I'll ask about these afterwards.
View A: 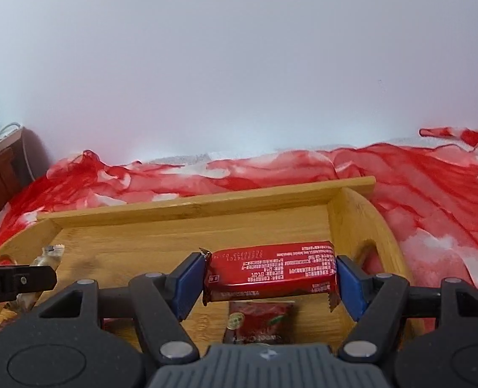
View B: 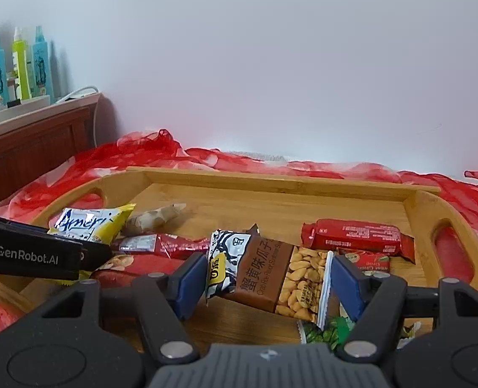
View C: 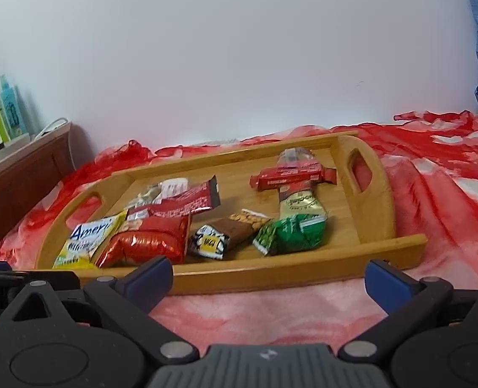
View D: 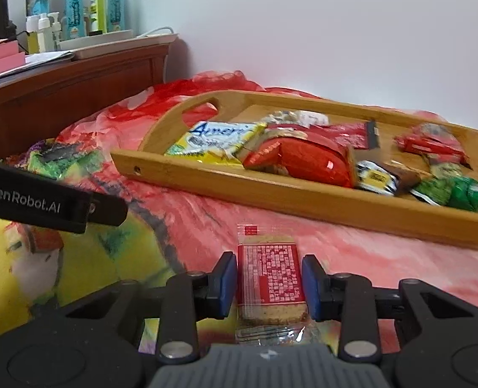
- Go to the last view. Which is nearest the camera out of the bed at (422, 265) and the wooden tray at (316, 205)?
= bed
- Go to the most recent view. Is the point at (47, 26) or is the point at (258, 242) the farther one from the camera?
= point at (47, 26)
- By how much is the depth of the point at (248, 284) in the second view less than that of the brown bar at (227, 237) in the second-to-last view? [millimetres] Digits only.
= 114
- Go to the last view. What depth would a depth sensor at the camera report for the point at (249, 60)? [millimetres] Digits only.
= 670
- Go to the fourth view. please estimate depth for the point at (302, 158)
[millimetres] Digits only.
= 222
